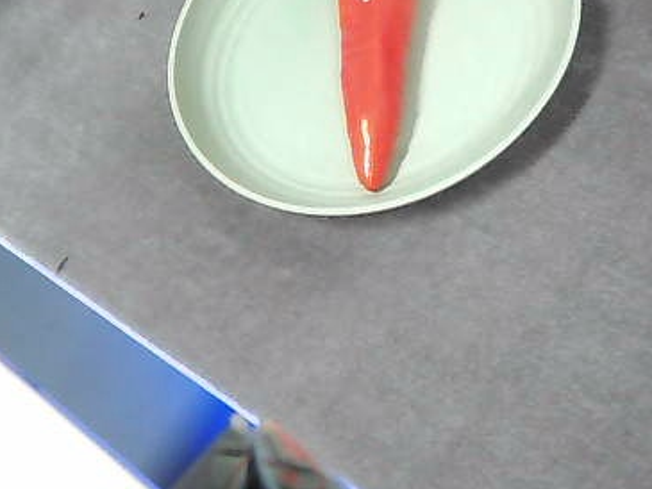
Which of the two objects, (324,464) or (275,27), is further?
(275,27)

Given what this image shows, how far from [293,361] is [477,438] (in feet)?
0.283

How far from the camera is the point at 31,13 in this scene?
1.617 ft

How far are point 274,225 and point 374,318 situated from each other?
0.232 feet

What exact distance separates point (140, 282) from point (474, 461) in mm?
181

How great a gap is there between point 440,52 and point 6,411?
0.918 feet

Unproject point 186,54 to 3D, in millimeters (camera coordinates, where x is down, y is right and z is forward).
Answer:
(-102, -75, 433)

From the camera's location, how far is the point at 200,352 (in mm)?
374

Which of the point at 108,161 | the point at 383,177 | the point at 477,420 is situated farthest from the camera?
the point at 108,161

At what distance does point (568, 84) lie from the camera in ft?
1.264

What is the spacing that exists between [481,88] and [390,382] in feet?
0.480

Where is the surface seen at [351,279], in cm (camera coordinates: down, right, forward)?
(1.6, 1.1, 37.2)

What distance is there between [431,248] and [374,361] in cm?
5.8

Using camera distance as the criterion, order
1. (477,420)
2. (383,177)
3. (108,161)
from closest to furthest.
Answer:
1. (477,420)
2. (383,177)
3. (108,161)

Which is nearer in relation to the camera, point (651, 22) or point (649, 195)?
point (649, 195)

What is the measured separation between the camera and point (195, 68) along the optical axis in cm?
43.8

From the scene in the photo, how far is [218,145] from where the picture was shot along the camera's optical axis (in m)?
0.414

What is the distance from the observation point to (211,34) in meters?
0.447

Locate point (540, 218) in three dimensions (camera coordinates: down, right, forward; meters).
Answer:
(-0.011, 0.093, 0.362)

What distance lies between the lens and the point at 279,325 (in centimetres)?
37.1

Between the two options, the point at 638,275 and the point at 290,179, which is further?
the point at 290,179

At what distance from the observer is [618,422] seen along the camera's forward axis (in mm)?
320

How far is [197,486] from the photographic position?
0.336ft
